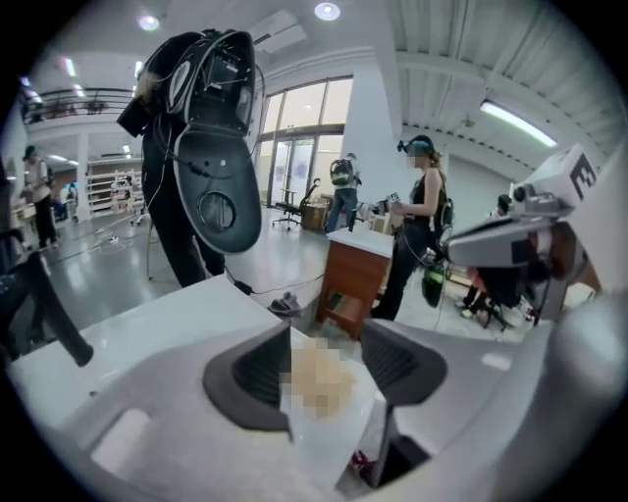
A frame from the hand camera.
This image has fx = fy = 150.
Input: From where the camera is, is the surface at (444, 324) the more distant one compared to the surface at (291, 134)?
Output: No
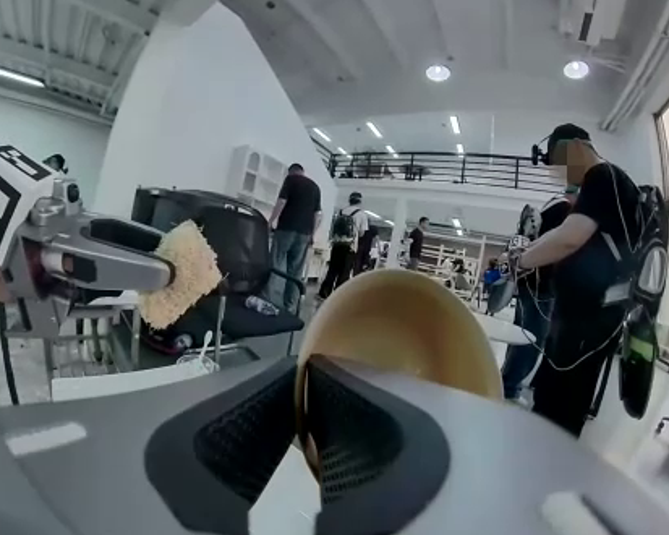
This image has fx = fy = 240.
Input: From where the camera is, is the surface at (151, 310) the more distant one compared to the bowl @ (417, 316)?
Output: Yes
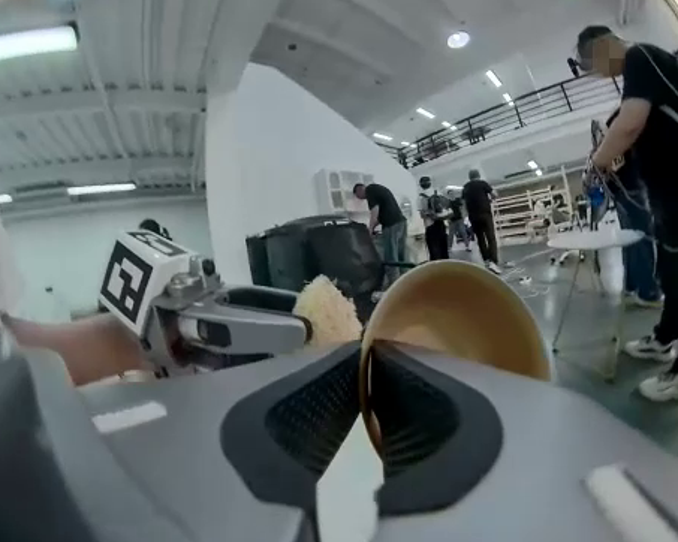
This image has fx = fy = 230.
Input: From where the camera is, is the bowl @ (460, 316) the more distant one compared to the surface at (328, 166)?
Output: No
